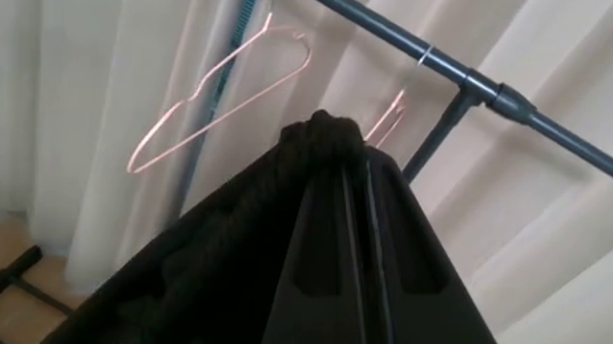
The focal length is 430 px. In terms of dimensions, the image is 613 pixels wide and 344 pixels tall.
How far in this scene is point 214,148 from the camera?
89.3cm

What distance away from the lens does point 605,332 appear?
80.5 cm

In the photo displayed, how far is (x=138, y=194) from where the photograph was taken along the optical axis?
3.670 feet

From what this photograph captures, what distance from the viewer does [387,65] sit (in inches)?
28.00

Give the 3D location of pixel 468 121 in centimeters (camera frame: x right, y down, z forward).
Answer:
(27.2, -8.4, 71.4)

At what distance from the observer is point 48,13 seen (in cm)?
89.2

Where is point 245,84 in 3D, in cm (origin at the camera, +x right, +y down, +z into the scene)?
(-11.1, -16.2, 80.3)

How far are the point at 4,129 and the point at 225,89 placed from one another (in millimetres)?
781

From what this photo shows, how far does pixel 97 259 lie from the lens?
1.290m

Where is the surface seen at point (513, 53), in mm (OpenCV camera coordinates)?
(304, -173, 621)

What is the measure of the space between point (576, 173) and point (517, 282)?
26.8cm

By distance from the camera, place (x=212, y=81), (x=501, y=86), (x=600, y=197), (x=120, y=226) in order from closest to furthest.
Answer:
(x=501, y=86), (x=600, y=197), (x=212, y=81), (x=120, y=226)

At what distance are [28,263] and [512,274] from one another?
1357 mm

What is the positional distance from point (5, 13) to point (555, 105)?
113.6 centimetres

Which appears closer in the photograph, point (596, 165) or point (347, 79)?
point (596, 165)

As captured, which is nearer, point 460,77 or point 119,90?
point 460,77

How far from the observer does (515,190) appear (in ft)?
2.422

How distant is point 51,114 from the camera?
105.0 centimetres

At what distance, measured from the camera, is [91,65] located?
95.8 centimetres

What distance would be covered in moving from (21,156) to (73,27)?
55.1cm

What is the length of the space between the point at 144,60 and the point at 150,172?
10.76 inches

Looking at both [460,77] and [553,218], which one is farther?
[553,218]

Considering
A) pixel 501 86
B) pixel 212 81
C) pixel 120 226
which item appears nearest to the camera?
pixel 501 86
